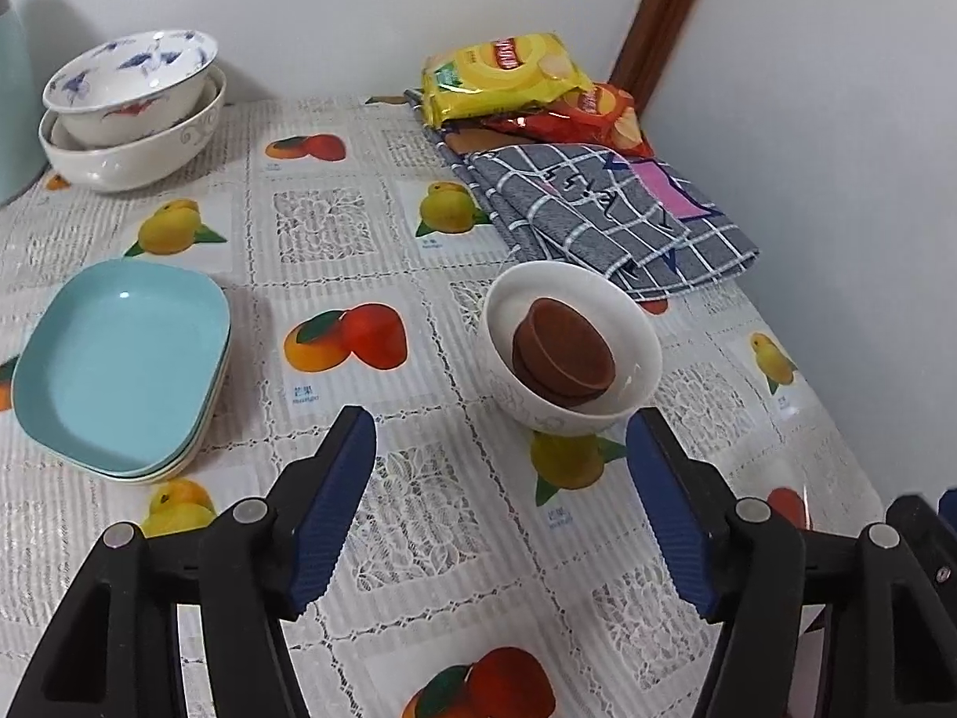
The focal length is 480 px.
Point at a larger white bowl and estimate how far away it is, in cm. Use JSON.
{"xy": [131, 146], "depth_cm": 27.9}
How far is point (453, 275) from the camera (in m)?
0.38
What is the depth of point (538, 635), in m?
0.21
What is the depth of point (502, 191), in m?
0.41
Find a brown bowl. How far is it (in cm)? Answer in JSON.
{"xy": [562, 351], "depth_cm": 29.5}
